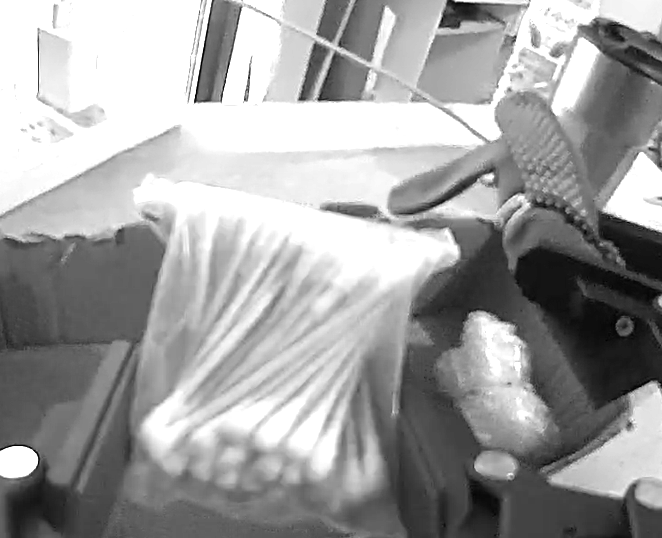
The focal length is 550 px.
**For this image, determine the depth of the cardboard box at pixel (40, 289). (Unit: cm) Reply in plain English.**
The camera's distance to the cardboard box at pixel (40, 289) comes out to 19.7 centimetres.

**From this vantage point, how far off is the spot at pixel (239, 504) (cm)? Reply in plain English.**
The estimated depth of the spot at pixel (239, 504) from the camera is 9.9 centimetres.

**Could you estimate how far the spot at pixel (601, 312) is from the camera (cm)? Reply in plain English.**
From the lens, the spot at pixel (601, 312) is about 13.8 centimetres away.

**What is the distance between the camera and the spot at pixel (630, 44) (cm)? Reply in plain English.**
The spot at pixel (630, 44) is at a depth of 31.9 centimetres.

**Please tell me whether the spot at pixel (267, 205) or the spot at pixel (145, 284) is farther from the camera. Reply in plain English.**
Depth comparison of the spot at pixel (267, 205) and the spot at pixel (145, 284): the farther is the spot at pixel (145, 284).

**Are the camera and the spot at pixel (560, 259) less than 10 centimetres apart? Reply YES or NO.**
NO

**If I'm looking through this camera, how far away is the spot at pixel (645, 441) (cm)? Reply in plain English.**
The camera sees the spot at pixel (645, 441) at a depth of 29.0 centimetres.

